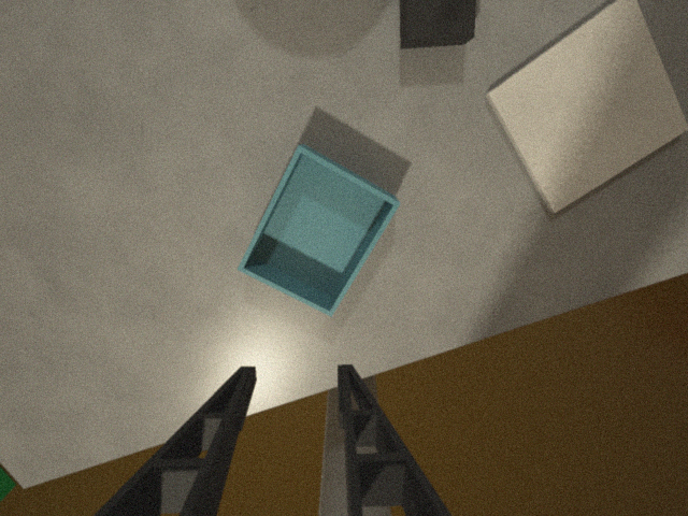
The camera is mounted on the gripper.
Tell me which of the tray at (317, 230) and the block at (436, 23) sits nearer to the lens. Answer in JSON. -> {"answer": "block"}
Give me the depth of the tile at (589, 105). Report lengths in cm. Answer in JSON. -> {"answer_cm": 23.4}
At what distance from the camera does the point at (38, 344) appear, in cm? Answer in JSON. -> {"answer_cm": 30.1}
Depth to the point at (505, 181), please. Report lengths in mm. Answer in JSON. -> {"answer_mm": 256}
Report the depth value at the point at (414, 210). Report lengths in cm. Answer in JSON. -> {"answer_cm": 26.3}
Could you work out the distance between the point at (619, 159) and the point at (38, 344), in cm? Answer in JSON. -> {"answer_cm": 45.4}
